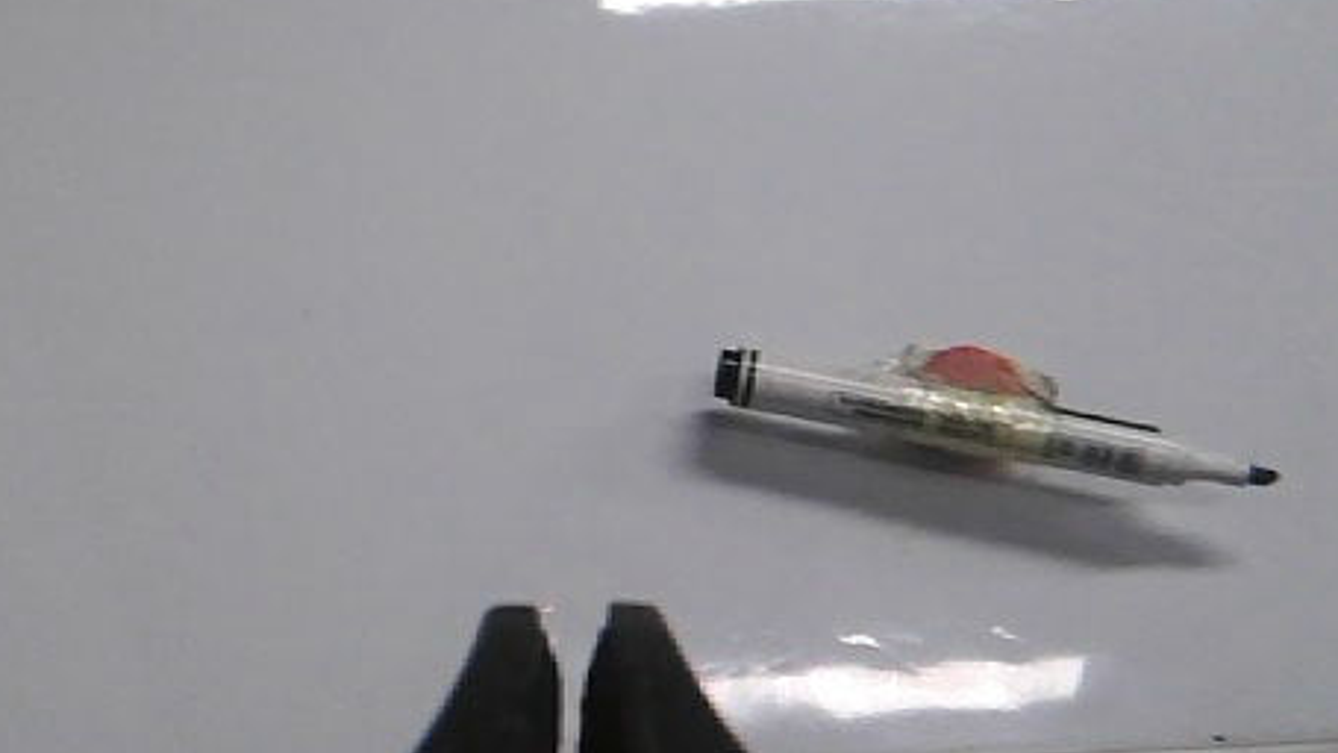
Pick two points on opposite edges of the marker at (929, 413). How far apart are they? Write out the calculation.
Physical size ≈ 13.5 cm
Edge pixels: (719, 371), (1270, 481)
Size in the image = sqrt((1270 - 719)^2 + (481 - 371)^2) = 562 px
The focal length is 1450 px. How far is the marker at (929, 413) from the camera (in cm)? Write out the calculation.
Depth = focal length * physical size / size in the image = 1450 * 13.5 / 562 = 34.8 cm
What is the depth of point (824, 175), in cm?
40.1
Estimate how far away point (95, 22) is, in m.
0.412
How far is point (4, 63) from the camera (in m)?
0.406
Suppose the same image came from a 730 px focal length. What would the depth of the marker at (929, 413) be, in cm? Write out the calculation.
Depth = focal length * physical size / size in the image = 730 * 13.5 / 562 = 17.5 cm
